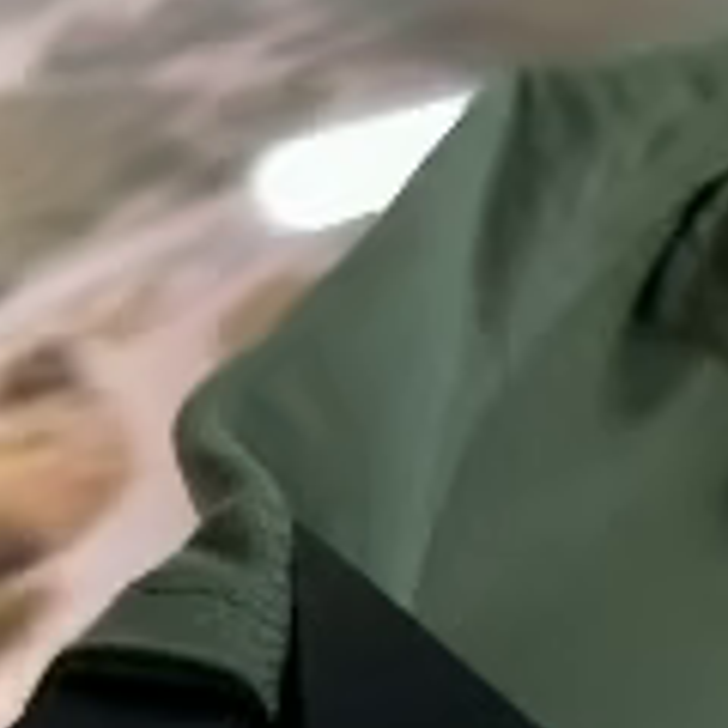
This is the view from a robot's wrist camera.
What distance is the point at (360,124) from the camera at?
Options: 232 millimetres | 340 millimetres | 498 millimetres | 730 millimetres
498 millimetres
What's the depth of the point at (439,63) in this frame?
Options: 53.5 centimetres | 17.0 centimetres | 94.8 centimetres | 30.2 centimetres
53.5 centimetres
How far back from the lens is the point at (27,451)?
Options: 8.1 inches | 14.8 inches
14.8 inches
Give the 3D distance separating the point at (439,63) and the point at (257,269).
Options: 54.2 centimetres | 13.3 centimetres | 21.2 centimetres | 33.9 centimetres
13.3 centimetres
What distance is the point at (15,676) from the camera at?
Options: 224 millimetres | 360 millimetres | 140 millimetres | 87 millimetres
360 millimetres
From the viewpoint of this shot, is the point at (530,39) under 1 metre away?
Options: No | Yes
Yes
